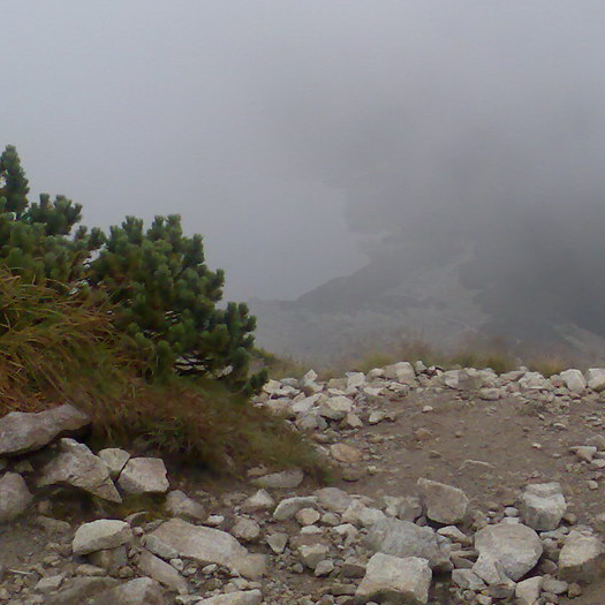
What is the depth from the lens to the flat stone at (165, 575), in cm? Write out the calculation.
Edge pixels: (136, 557), (188, 590)
True size across the line of sight ≈ 36.0 cm
Size in pixels = √((188 − 136)² + (590 − 557)²) = 62 px
Focal length ≈ 880 px
Distance from the camera = focal length × true size ÷ size in pixels = 880 × 36.0 ÷ 62 = 511.0 cm
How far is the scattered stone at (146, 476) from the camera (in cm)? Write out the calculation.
Edge pixels: (117, 480), (169, 480)
True size across the line of sight ≈ 36.9 cm
Size in pixels = 169 − 117 = 52 px
Distance from the camera = focal length × true size ÷ size in pixels = 880 × 36.9 ÷ 52 = 624.5 cm
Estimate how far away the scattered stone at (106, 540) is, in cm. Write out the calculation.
Edge pixels: (71, 543), (131, 528)
True size across the line of sight ≈ 37.3 cm
Size in pixels = √((131 − 71)² + (543 − 528)²) = 62 px
Distance from the camera = focal length × true size ÷ size in pixels = 880 × 37.3 ÷ 62 = 529.4 cm
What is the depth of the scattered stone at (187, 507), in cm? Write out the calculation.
Edge pixels: (167, 494), (202, 519)
True size across the line of sight ≈ 30.1 cm
Size in pixels = √((202 − 167)² + (519 − 494)²) = 43 px
Distance from the camera = focal length × true size ÷ size in pixels = 880 × 30.1 ÷ 43 = 616.0 cm
